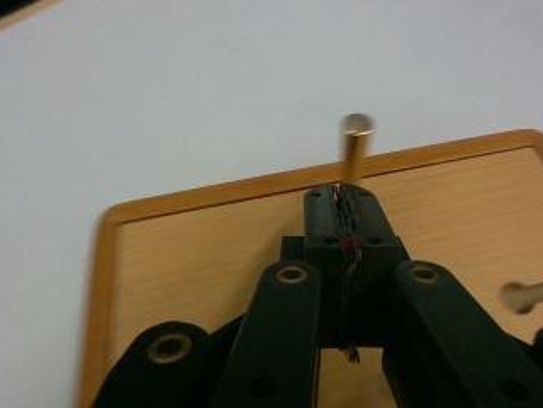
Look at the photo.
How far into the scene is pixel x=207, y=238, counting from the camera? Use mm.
The depth is 124 mm.
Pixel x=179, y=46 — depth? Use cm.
Estimated at 22.4 cm.
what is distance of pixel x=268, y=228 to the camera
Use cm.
Approximately 11.9 cm.
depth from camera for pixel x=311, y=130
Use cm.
Roughly 17.7 cm from the viewpoint.
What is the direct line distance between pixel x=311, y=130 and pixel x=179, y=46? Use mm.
Around 106 mm.
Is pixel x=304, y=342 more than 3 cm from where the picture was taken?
Yes
